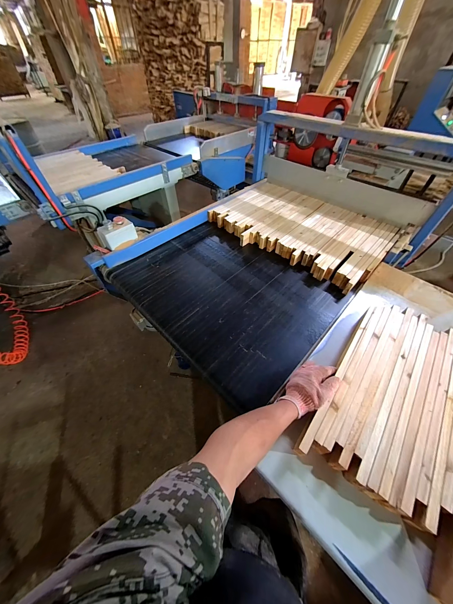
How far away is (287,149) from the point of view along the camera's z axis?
2.19 meters

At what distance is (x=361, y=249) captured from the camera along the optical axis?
87.9cm

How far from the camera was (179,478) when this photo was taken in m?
0.27

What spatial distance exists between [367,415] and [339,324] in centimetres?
29.2

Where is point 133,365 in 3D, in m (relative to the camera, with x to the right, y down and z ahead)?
(-0.684, 0.467, 1.547)

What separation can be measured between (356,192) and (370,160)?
4.222 ft

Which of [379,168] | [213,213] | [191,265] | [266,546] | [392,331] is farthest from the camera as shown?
[379,168]

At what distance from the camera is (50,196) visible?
113.5cm

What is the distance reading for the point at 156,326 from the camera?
73.1cm

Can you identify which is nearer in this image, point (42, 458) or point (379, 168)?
point (42, 458)

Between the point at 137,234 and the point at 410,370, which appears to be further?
the point at 137,234

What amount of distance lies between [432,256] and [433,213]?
0.21 meters

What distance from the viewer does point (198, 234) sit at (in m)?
1.06

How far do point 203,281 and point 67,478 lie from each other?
1.32 metres

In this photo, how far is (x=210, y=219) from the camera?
3.666 feet

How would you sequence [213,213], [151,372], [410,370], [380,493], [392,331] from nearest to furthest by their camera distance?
[380,493] < [410,370] < [392,331] < [213,213] < [151,372]

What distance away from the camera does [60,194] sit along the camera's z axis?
1187mm

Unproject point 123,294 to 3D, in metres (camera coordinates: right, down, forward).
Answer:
(-0.396, -0.029, 0.812)

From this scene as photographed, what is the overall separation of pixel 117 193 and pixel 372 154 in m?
2.15

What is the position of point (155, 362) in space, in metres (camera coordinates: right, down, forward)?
(-0.520, 0.443, 1.549)

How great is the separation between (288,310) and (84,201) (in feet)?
4.57

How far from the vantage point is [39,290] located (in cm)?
198.5

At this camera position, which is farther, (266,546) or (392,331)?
(392,331)
